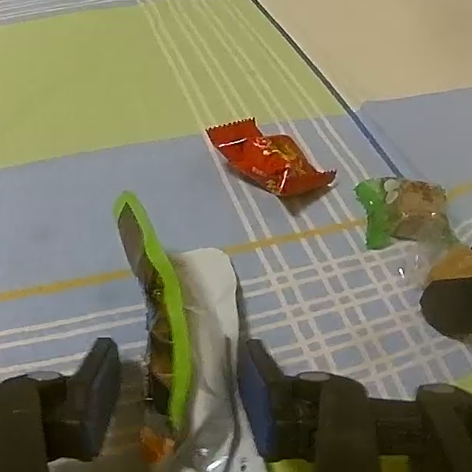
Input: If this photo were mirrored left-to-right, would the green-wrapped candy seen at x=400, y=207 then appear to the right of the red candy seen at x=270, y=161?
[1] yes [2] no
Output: [2]
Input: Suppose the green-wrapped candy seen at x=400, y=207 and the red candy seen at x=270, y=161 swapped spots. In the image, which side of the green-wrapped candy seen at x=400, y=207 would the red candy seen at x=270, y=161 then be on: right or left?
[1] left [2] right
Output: [2]
